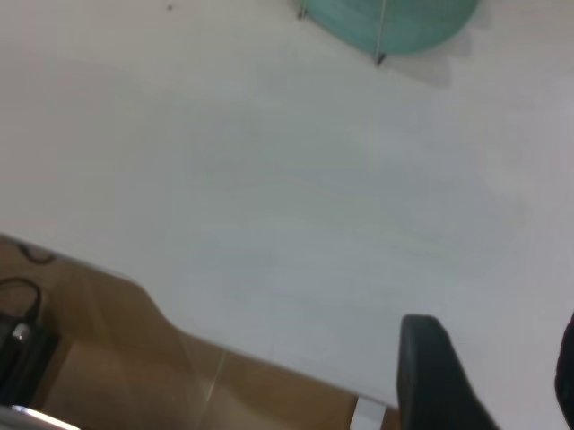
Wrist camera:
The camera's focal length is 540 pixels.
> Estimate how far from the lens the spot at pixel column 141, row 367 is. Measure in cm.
I'd say 116.9 centimeters.
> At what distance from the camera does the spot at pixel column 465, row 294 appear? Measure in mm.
It's roughly 422 millimeters from the lens.
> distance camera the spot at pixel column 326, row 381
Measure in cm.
39.9 centimeters from the camera.
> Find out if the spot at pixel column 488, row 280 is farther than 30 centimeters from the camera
yes
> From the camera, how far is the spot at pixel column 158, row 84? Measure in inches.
Looks like 18.7 inches.
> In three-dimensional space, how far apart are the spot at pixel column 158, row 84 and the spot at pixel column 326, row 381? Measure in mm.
My estimate is 284 millimeters.
